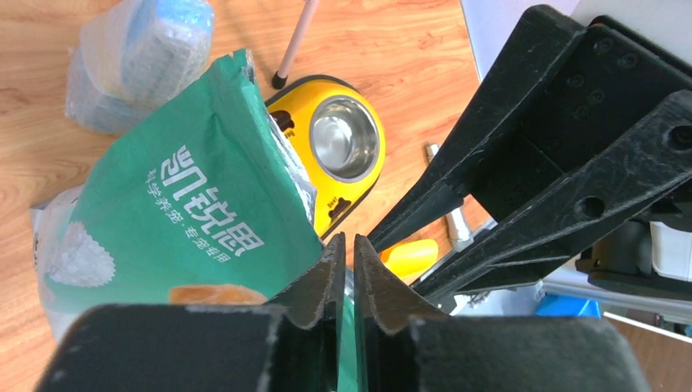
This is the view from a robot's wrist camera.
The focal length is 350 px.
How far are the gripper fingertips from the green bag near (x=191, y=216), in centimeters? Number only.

7.2

